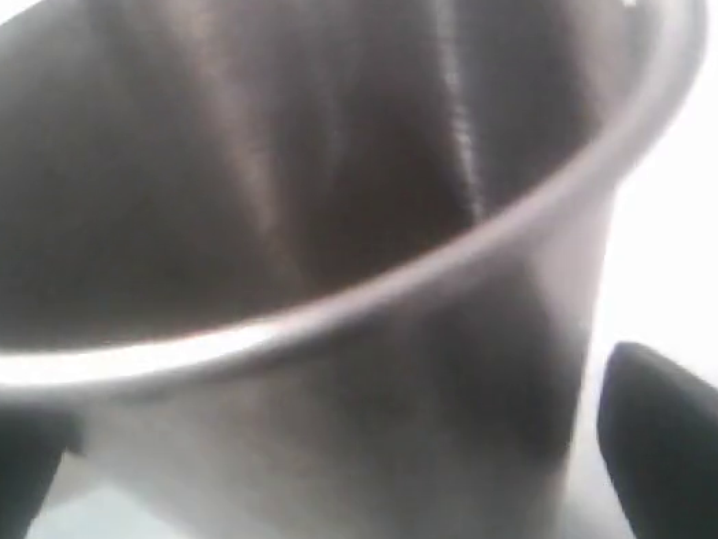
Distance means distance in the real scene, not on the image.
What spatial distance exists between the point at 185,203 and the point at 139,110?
0.72 inches

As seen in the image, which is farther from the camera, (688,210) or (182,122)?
(688,210)

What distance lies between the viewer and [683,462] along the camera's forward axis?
3.32 inches

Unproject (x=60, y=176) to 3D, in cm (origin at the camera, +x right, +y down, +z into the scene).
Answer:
(-4.6, -1.4, 10.1)

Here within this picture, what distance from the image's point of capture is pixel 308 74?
118 millimetres

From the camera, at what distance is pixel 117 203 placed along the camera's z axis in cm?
11.0

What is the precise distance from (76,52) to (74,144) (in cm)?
1.4

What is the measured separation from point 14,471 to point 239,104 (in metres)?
0.068

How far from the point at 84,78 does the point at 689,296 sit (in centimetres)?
14.4

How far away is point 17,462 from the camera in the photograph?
0.273 ft

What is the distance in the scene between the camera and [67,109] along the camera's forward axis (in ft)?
0.333

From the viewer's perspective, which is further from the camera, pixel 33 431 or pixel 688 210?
pixel 688 210

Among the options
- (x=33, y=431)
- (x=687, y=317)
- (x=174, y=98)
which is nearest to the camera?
(x=33, y=431)

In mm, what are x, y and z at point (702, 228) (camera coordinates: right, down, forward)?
(90, -11, 184)

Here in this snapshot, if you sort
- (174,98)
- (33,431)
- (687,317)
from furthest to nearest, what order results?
(687,317), (174,98), (33,431)

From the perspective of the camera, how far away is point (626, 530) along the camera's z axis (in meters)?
0.096

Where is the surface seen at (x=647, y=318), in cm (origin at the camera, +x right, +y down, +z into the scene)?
(6.9, 1.2, 16.8)

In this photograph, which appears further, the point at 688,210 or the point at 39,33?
the point at 688,210

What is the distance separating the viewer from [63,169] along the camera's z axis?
102mm

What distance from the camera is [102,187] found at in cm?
10.7

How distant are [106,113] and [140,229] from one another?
20 mm

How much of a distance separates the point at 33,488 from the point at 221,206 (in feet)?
0.184

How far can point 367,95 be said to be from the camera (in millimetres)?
119
